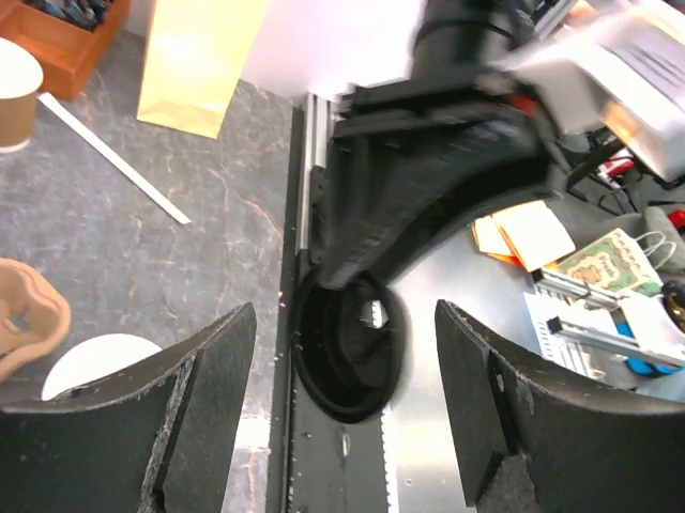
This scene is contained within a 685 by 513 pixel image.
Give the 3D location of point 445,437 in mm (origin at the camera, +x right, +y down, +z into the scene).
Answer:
(126, 234, 544)

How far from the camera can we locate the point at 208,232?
1.757 ft

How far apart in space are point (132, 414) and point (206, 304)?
43.9 centimetres

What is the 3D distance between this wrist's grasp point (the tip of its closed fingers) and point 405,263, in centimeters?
9.0

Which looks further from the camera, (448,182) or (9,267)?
(9,267)

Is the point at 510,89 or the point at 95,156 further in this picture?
the point at 95,156

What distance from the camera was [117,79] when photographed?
59.7cm

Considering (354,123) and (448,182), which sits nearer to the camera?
(448,182)

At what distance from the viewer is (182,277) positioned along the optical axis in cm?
48.5

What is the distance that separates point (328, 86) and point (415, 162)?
0.683 metres

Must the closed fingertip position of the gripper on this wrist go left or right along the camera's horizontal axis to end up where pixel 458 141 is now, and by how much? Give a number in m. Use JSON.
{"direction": "right", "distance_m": 0.049}

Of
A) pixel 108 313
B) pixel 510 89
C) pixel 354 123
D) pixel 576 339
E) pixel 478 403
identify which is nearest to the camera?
pixel 478 403

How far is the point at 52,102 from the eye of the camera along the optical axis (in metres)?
0.521

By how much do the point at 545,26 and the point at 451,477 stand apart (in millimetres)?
619

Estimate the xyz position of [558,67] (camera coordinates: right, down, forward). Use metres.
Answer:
(0.075, -0.068, 0.149)

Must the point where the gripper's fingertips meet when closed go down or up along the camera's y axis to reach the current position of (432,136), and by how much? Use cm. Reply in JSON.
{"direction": "up", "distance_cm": 7.3}

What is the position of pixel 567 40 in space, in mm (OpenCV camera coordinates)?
(77, -77, 146)

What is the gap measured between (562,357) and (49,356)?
772mm

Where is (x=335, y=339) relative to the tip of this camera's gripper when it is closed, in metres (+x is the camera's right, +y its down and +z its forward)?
(-0.006, 0.027, 0.086)

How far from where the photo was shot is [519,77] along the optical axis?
16.4 cm

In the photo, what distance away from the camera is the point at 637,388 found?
0.883 metres

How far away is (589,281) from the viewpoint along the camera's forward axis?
154.5 cm

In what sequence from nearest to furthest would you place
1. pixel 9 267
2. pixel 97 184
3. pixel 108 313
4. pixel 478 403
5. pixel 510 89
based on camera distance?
pixel 478 403 → pixel 510 89 → pixel 9 267 → pixel 108 313 → pixel 97 184

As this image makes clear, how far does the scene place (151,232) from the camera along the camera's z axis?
1.627ft

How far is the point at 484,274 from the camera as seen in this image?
30.66 inches

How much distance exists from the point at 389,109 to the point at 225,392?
0.506ft

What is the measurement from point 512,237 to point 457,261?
0.155m
